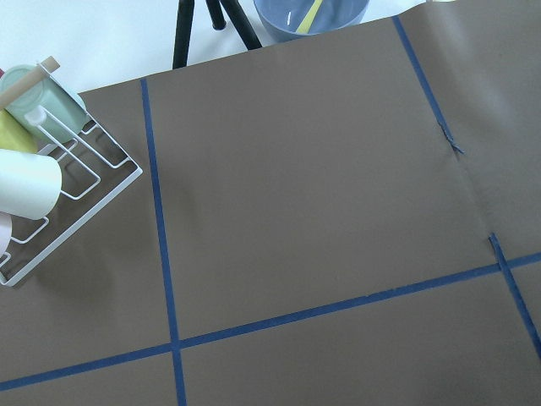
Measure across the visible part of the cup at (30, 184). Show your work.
Physical size ≈ 7.2 cm
Endpoints: (30, 154), (30, 218)
Size in the image = 218 − 154 = 64 px
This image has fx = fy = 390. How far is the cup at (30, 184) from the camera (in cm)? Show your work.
Distance = focal length × physical size / size in the image = 390 × 7.2 / 64 = 43.9 cm
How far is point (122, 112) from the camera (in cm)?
58.5
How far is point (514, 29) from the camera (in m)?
0.574
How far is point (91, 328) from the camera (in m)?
0.481
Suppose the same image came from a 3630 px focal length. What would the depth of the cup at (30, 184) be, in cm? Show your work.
Distance = focal length × physical size / size in the image = 3630 × 7.2 / 64 = 408.4 cm
